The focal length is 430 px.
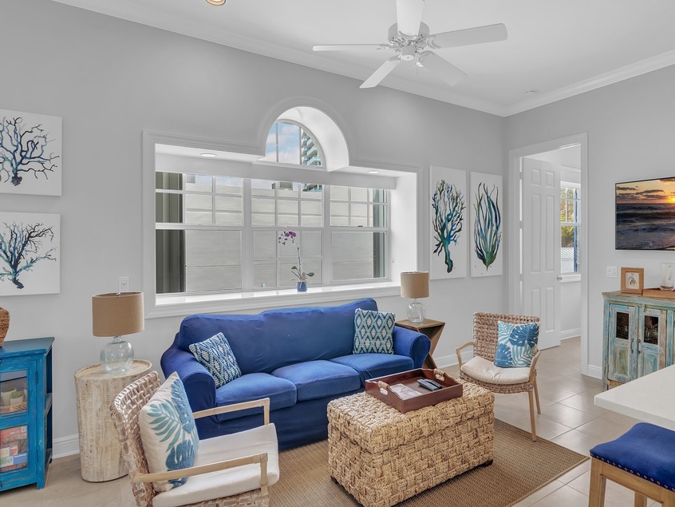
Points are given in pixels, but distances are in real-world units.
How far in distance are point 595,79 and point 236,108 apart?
365cm

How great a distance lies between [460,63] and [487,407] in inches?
123

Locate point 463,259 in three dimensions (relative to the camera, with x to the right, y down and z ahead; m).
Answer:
(1.51, 0.07, 5.08)

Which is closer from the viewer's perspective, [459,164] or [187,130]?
[187,130]

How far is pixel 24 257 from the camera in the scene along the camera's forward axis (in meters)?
2.99

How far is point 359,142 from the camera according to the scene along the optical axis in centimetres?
438

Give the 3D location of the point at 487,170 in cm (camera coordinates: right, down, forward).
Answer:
(190, -105, 534)

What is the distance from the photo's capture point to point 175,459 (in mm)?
1891

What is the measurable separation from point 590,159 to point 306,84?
308cm

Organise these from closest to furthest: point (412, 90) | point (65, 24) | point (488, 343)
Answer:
point (65, 24) → point (488, 343) → point (412, 90)

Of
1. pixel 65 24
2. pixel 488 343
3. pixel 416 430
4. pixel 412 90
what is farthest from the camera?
pixel 412 90

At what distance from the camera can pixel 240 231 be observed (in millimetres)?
4185

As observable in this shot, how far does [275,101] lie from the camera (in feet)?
12.9

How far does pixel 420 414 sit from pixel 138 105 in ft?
9.74

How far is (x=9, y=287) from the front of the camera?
2.95 metres

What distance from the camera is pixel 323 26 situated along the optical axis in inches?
136

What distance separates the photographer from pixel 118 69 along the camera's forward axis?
3285 mm

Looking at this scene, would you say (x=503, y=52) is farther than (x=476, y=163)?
No

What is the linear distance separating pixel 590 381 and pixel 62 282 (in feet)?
15.8

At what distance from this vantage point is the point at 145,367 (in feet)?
9.68

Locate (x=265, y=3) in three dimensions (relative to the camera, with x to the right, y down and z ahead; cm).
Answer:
(-51, -180, 313)

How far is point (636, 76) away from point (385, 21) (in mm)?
2653

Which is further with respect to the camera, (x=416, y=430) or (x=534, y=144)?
(x=534, y=144)
